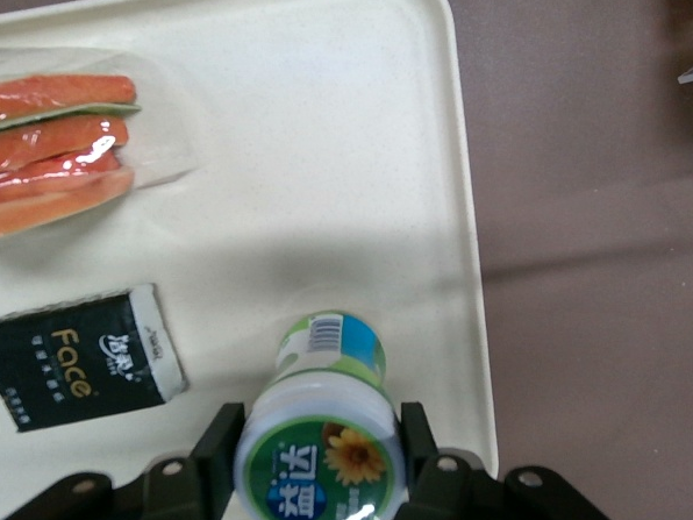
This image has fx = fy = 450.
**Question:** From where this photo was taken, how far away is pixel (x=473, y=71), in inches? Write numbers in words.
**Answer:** Eight inches

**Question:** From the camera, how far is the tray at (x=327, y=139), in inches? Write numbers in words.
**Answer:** Eight inches

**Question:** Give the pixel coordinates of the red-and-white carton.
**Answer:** Not in this picture

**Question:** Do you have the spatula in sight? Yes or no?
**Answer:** No

